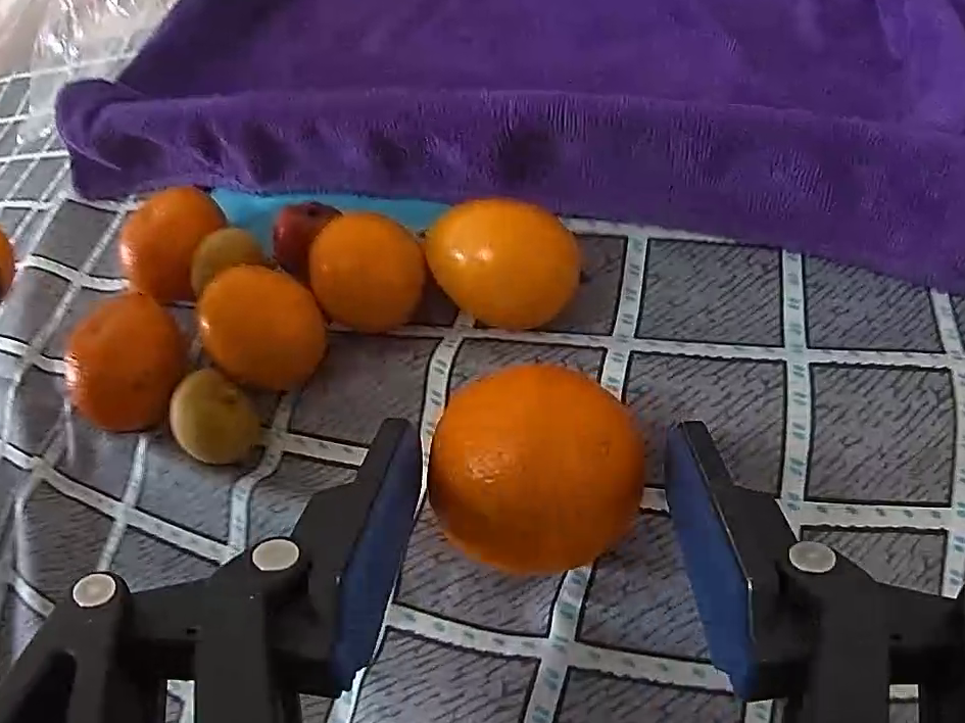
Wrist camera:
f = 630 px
### If the robot finishes with the small dull yellow-green fruit at 214,422 and moves on to the large orange at 538,459, is its sideways motion in the image to the right or left?
right

### For someone facing the camera, would it be right to tell them the large orange at 538,459 is on their left compared to the small dull yellow-green fruit at 214,422?
yes

